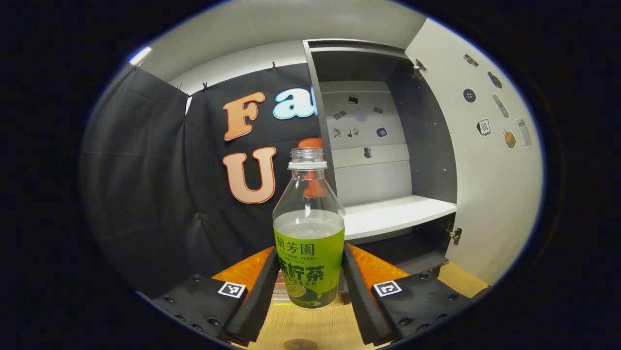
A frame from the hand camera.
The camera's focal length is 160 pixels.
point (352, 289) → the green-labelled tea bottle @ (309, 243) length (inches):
2.0
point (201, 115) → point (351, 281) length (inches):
45.0
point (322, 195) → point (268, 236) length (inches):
32.3
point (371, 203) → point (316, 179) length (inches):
19.3
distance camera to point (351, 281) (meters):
0.081
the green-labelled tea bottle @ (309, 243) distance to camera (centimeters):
9.4
